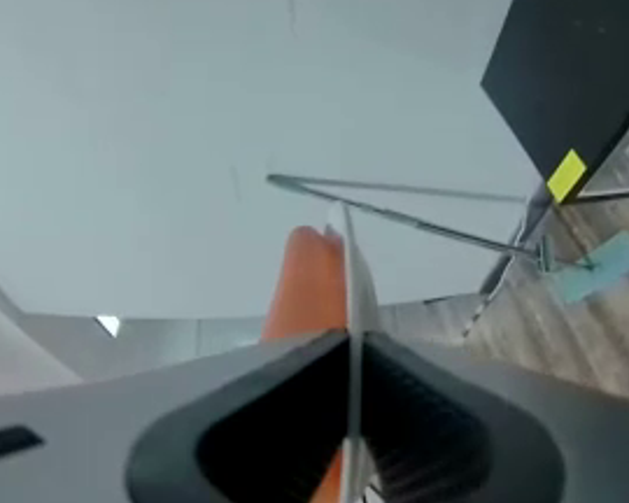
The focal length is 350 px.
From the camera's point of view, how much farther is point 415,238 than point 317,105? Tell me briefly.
Just about 39.9 centimeters.
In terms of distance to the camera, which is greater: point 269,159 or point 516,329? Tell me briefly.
I think point 516,329.
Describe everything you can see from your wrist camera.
A large, pale, mostly blank surface fills much of the view, with a thin metal rod-like object lying against it. An orange object and a thin whitish piece of material are at the dark fingertips in the lower middle. On the right are a black object with a yellow patch, a wood-look surface and a pale teal item.
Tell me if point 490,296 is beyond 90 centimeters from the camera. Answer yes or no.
yes
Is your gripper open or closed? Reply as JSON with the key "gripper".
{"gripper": "closed"}
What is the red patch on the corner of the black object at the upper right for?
The patch on the black object is yellow, not red, and its purpose isn't clear from the view.
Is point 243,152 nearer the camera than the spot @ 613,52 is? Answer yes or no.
no
